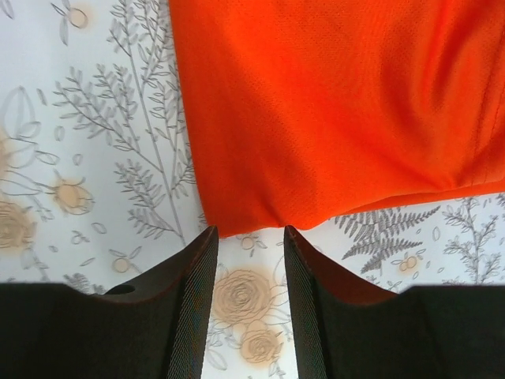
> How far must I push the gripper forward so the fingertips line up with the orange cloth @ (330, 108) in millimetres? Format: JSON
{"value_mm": 55}
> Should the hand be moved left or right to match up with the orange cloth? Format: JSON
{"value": "right"}
